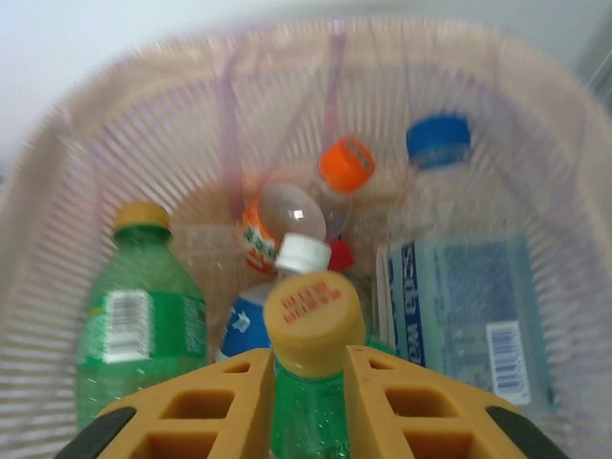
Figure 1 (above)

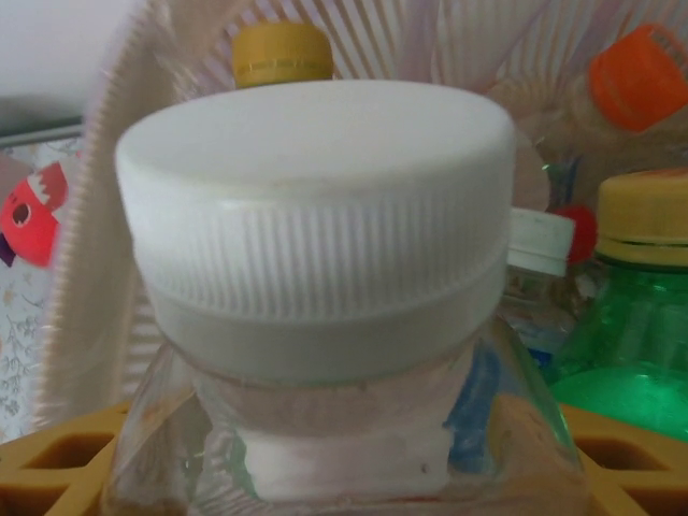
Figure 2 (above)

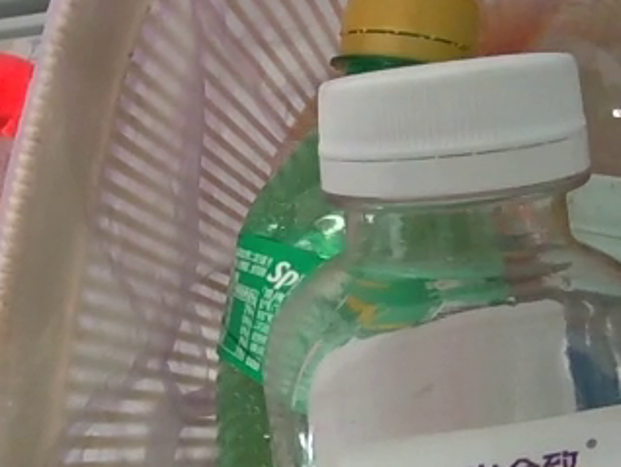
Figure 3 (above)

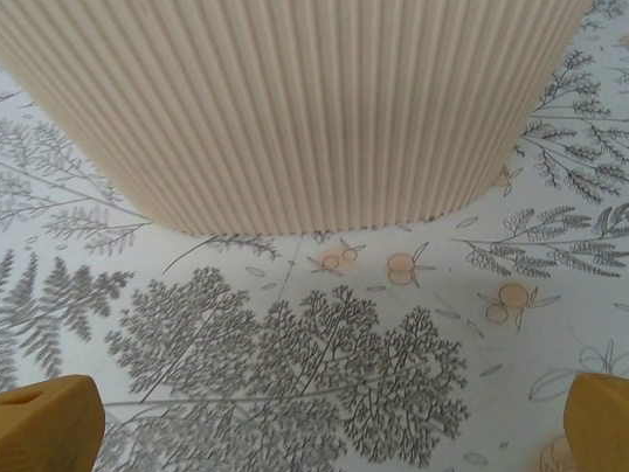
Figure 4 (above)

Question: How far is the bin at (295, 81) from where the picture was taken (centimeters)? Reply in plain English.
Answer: The camera is 13.0 centimeters from the bin at (295, 81).

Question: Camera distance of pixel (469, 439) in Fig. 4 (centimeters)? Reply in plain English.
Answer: I'd say 16.1 centimeters.

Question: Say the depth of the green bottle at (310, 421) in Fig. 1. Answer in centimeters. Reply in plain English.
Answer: Roughly 11.6 centimeters from the viewpoint.

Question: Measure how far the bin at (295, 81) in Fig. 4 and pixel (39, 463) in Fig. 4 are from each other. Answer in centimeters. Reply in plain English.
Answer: Estimated: 10.5 centimeters.

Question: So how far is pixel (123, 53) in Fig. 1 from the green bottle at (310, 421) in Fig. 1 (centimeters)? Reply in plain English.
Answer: approx 43.4 centimeters

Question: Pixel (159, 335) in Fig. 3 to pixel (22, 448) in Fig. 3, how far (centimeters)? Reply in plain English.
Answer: Around 5.1 centimeters, point to point.

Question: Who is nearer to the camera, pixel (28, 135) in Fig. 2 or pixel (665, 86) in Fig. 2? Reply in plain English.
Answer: Pixel (665, 86) in Fig. 2, by the look of it.

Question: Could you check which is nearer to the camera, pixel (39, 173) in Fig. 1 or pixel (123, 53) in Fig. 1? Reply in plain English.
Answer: Pixel (39, 173) in Fig. 1 sits closer.

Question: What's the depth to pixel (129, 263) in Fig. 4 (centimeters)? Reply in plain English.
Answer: Looks like 21.2 centimeters.

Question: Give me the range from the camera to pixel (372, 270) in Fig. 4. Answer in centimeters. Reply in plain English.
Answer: Maybe 19.9 centimeters.

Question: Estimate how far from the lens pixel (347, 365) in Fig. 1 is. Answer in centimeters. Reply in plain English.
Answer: 8.5 centimeters.

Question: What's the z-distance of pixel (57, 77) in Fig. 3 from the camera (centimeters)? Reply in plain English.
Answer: Maybe 15.4 centimeters.

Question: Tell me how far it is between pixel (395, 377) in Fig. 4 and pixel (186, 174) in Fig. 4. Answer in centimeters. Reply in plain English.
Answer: My estimate is 10.9 centimeters.

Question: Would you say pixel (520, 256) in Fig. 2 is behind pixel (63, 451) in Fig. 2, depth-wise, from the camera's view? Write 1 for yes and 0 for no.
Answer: 1

